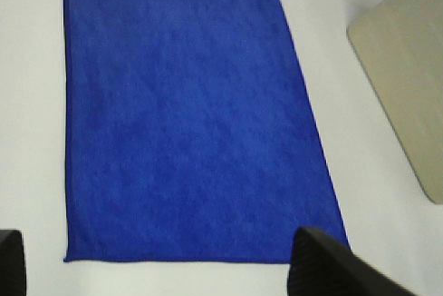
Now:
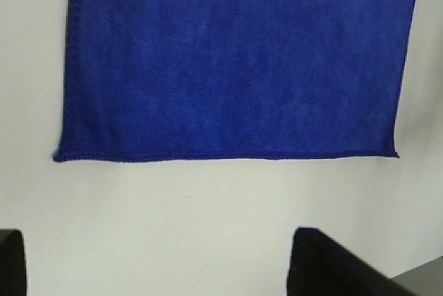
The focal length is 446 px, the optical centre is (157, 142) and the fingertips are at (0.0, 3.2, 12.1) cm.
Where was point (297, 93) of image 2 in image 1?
[239, 216]
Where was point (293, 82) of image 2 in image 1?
[232, 208]
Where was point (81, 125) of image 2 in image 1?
[79, 239]
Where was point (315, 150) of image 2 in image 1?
[271, 256]
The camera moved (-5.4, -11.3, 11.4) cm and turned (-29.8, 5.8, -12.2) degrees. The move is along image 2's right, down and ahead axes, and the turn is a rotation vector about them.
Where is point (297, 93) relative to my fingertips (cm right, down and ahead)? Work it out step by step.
In image 1: (239, 216)
Lens distortion: small
Without the rotation = (239, 216) rotated by (29.8, -5.8, 12.2) degrees = (203, -10)
Parallax in y = -10 - 93 = -103 px
Pixels from centre = -10 - 142 = -152 px
Depth = (focal length * move down - pixels from centre * move ahead) / parallax = (446 * (-11.3) - (-152) * 11.4) / (-103) = (-5039.8 - (-1732.8)) / (-103) = -3307 / (-103) = 32.1 cm
Right of the camera = (x - centre x) * depth / focal length = (297 - 157) * 32.1 / 446 = 10.1 cm
Down from the camera = (y - centre y) * depth / focal length = (93 - 142) * 32.1 / 446 = -3.5 cm
Offset = (right, down, depth) - fingertips = (10.1, -3.5, 32.1) - (0.0, 3.2, 12.1) = (10.1, -6.7, 20.0) cm
Would the fingertips close on that exact spot? no
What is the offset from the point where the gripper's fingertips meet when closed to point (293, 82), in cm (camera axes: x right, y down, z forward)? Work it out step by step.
In image 1: (232, 208)
Lens distortion: small
Without the rotation = (232, 208) rotated by (29.8, -5.8, 12.2) degrees = (198, -20)
Parallax in y = -20 - 82 = -102 px
Pixels from centre = -20 - 142 = -162 px
Depth = (focal length * move down - pixels from centre * move ahead) / parallax = (446 * (-11.3) - (-162) * 11.4) / (-102) = (-5039.8 - (-1846.8)) / (-102) = -3193 / (-102) = 31.3 cm
Right of the camera = (x - centre x) * depth / focal length = (293 - 157) * 31.3 / 446 = 9.5 cm
Down from the camera = (y - centre y) * depth / focal length = (82 - 142) * 31.3 / 446 = -4.2 cm
Offset = (right, down, depth) - fingertips = (9.5, -4.2, 31.3) - (0.0, 3.2, 12.1) = (9.5, -7.4, 19.2) cm
Would the fingertips close on that exact spot? no
